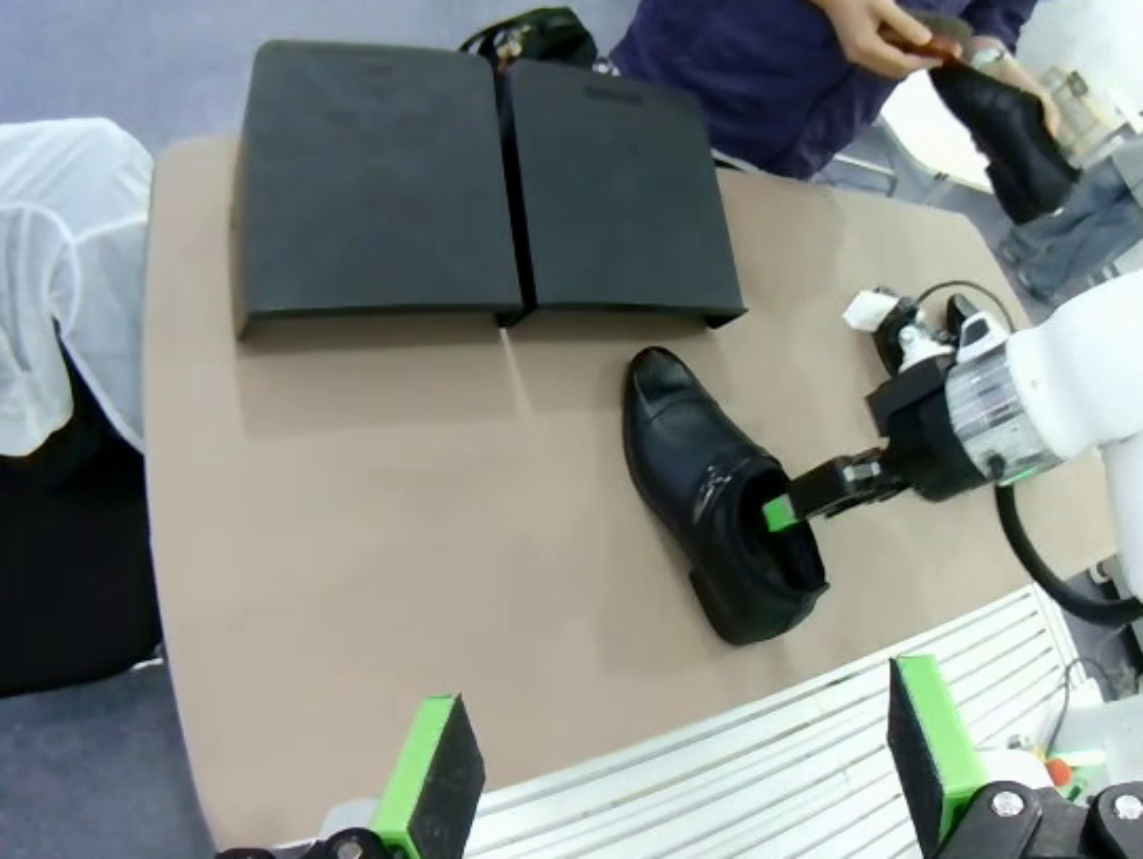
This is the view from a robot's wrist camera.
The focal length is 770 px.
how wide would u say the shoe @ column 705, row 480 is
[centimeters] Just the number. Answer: 10.2
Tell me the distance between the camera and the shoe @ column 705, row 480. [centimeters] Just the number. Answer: 58.6
